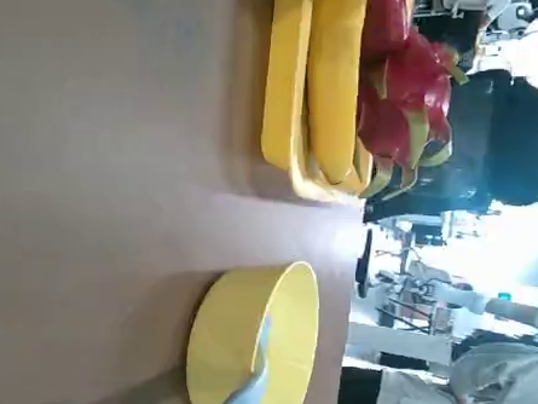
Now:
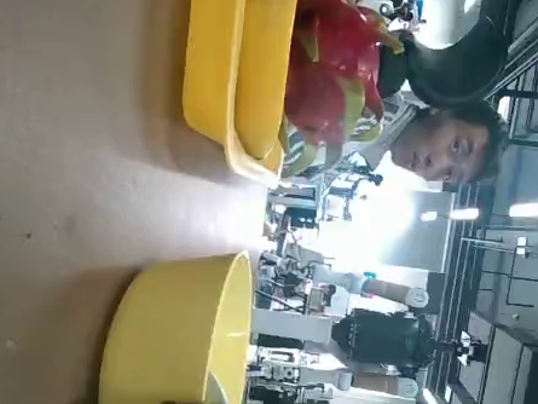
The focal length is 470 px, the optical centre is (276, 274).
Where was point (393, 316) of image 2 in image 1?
[520, 339]
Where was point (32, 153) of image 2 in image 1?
[138, 194]
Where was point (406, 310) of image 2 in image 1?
[537, 333]
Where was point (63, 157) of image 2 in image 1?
[160, 196]
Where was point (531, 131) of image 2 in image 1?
out of view
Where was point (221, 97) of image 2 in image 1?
[286, 141]
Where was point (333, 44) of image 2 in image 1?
[401, 82]
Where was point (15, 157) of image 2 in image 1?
[127, 198]
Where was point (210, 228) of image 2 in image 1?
[294, 243]
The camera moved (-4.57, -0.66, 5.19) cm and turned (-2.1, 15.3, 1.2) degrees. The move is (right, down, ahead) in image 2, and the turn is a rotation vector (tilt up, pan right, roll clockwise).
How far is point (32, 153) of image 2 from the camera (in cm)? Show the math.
In image 1: (138, 194)
Lens distortion: small
Without the rotation = (138, 194) rotated by (2.1, -15.3, -1.2) degrees = (-18, 169)
Disparity in x = -18 − 32 = -50 px
Pixels from centre = -18 − 276 = -294 px
Depth = (focal length × move right − pixels from centre × move ahead) ÷ disparity = (470 × (-4.57) − (-294) × 5.19) ÷ (-50) = (-2147.9 − (-1525.86)) ÷ (-50) = -622.04 ÷ (-50) = 12.4 cm
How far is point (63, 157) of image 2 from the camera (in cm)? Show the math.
In image 1: (160, 196)
Lens distortion: small
Without the rotation = (160, 196) rotated by (2.1, -15.3, -1.2) degrees = (10, 172)
Disparity in x = 10 − 63 = -53 px
Pixels from centre = 10 − 276 = -266 px
Depth = (focal length × move right − pixels from centre × move ahead) ÷ disparity = (470 × (-4.57) − (-266) × 5.19) ÷ (-53) = (-2147.9 − (-1380.54)) ÷ (-53) = -767.36 ÷ (-53) = 14.5 cm
